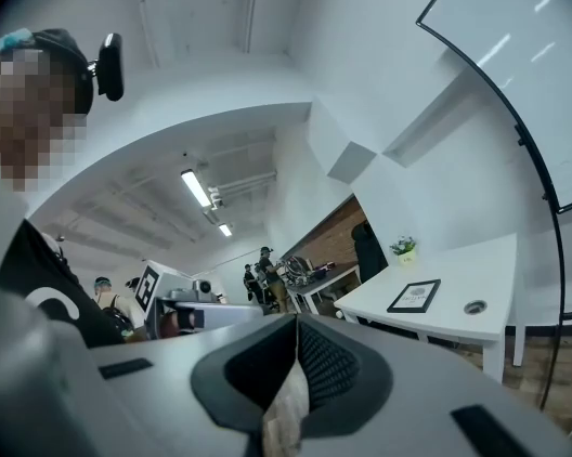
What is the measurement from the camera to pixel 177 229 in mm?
4471

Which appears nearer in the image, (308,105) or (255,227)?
(308,105)

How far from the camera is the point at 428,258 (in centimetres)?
73.0

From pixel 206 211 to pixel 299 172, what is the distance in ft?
7.629

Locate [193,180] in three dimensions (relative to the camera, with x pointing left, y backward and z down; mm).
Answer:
(1481, -2427, -768)

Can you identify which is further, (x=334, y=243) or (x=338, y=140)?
(x=334, y=243)

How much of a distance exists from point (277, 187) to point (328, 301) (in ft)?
8.285

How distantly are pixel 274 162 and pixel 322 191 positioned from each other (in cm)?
154.9

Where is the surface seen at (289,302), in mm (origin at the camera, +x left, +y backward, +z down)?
(-61, -3253, 1556)

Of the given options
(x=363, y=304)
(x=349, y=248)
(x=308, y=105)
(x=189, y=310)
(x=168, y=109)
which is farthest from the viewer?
(x=349, y=248)

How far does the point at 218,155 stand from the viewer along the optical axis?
2.459 m

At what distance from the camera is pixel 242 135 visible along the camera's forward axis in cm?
232.2

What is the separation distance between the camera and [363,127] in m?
0.959

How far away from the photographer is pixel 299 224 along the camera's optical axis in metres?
2.901

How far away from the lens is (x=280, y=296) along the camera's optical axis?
126.17 inches

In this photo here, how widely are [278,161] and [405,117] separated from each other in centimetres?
232.5

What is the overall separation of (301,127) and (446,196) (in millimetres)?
1284

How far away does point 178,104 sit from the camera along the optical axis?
2.900 ft

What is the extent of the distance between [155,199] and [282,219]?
9.186ft

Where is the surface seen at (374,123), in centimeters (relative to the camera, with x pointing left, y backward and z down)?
(-55.3, -87.0, -68.3)

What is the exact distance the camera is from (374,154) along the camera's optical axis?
0.942 m

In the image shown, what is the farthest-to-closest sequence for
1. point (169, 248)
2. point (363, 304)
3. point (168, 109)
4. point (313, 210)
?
1. point (169, 248)
2. point (313, 210)
3. point (168, 109)
4. point (363, 304)

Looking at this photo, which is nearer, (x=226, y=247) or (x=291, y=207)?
(x=291, y=207)
